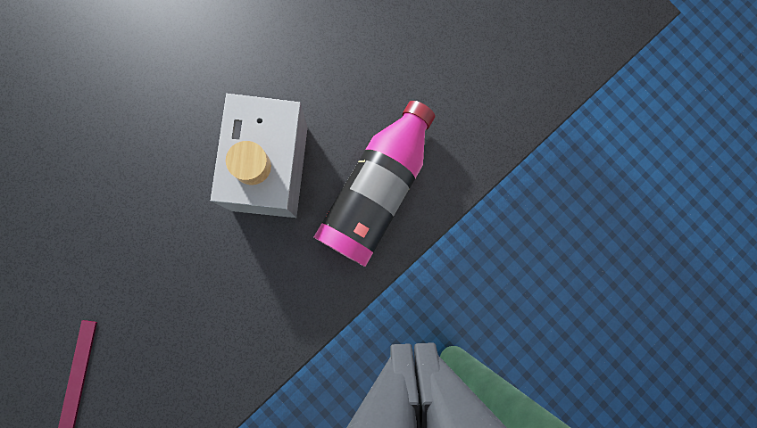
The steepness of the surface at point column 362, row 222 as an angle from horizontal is 12°.
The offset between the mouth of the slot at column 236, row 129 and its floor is 0.5 cm.
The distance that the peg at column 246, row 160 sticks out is 2.2 cm.
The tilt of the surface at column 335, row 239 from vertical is 73°.
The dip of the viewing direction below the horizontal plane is 82°.
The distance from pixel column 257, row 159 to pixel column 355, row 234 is 10.5 cm.
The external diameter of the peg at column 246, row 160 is 3.2 cm.
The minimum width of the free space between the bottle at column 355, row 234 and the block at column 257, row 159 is 2.7 cm.
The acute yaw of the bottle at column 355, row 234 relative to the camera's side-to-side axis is 60°.
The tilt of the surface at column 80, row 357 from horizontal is 0°.
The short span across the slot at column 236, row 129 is 0.7 cm.
